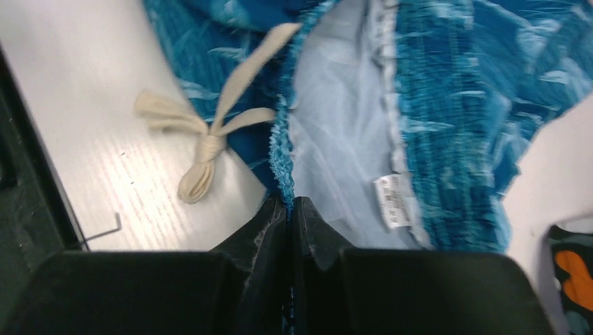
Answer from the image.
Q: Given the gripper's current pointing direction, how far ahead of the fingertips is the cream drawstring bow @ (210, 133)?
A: approx. 4.8 centimeters
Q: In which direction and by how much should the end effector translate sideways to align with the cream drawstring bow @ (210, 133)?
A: 4.7 centimeters left
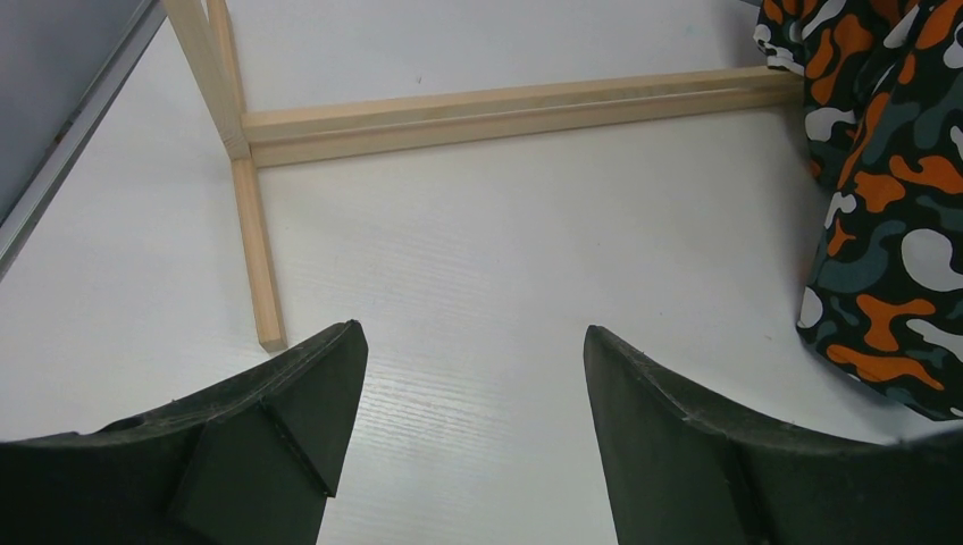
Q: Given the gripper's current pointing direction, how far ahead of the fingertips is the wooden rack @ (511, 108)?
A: approx. 24.3 centimeters
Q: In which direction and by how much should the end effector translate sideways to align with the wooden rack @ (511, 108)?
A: 1.9 centimeters right
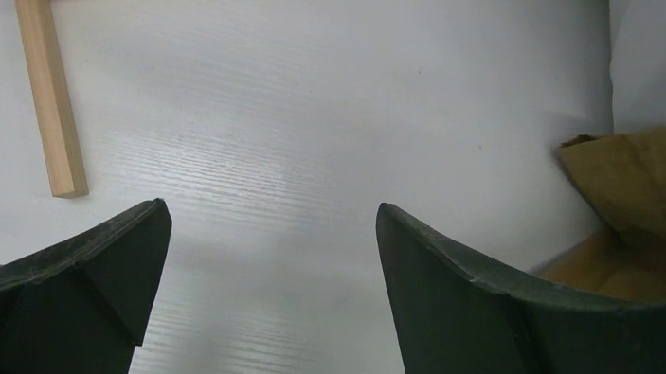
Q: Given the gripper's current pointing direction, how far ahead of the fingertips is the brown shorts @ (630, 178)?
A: approx. 7.7 centimeters
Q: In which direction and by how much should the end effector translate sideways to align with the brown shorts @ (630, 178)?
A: 22.5 centimeters right
